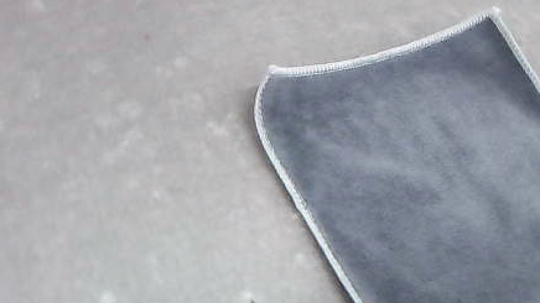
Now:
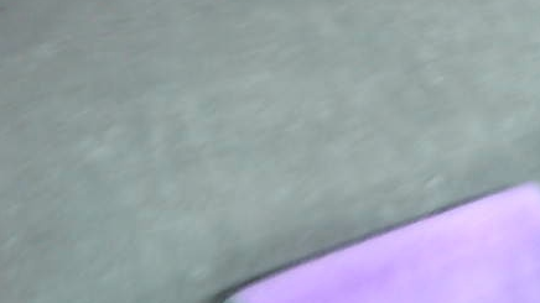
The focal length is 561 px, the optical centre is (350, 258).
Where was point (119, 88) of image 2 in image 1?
[234, 85]
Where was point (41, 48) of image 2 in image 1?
[176, 61]
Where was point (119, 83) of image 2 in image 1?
[234, 82]
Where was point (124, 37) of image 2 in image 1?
[237, 50]
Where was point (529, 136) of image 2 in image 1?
out of view
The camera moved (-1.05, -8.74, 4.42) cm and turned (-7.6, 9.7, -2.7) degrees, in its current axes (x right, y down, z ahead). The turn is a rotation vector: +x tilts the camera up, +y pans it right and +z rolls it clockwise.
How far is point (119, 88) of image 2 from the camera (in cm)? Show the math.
Same point in image 1: (234, 85)
Lens distortion: small
Without the rotation = (234, 85) rotated by (7.6, -9.7, 2.7) degrees = (132, -21)
Shift in y = -21 - 88 = -109 px
Pixels from centre = -21 - 258 = -279 px
Depth = (focal length · move down - pixels from centre · move ahead) / shift = (561 · (-8.74) - (-279) · 4.42) / (-109) = (-4903.14 - (-1233.18)) / (-109) = -3669.96 / (-109) = 33.7 cm
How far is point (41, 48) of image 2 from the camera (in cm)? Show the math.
Same point in image 1: (176, 61)
Lens distortion: small
Without the rotation = (176, 61) rotated by (7.6, -9.7, 2.7) degrees = (63, -57)
Shift in y = -57 - 48 = -105 px
Pixels from centre = -57 - 258 = -315 px
Depth = (focal length · move down - pixels from centre · move ahead) / shift = (561 · (-8.74) - (-315) · 4.42) / (-105) = (-4903.14 - (-1392.3)) / (-105) = -3510.84 / (-105) = 33.4 cm
